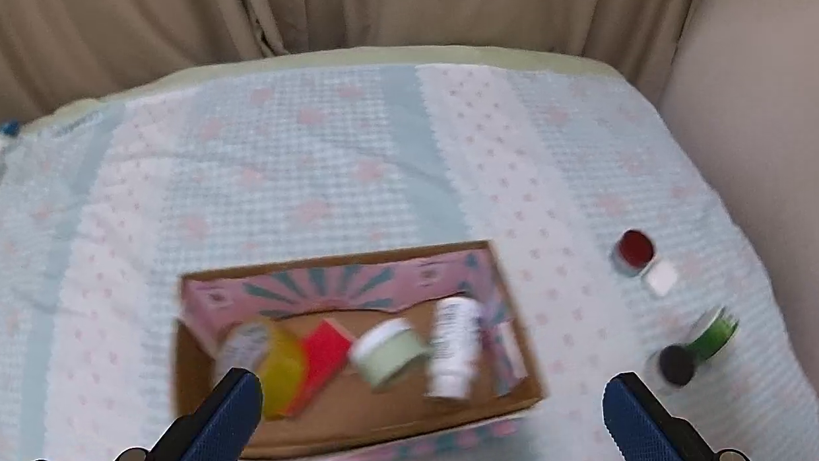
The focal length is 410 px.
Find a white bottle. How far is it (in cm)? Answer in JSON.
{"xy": [454, 346], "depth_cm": 40.4}
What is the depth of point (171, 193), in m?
0.530
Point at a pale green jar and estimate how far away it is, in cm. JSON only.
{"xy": [388, 353], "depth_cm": 38.0}
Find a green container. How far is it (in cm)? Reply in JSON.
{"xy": [715, 333], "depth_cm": 42.1}
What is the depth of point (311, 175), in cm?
57.1
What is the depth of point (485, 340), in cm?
43.4
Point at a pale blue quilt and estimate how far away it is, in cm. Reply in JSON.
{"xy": [368, 171], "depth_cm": 58.5}
